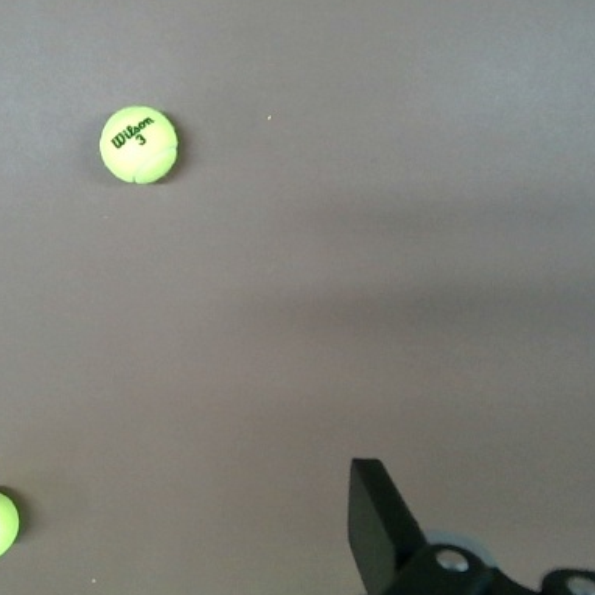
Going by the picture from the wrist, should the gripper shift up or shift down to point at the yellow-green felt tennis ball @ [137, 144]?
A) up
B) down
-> A)
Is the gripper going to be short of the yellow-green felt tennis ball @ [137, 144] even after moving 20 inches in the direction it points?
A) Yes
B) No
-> B)
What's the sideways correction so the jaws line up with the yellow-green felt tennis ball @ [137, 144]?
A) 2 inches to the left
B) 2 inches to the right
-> A)
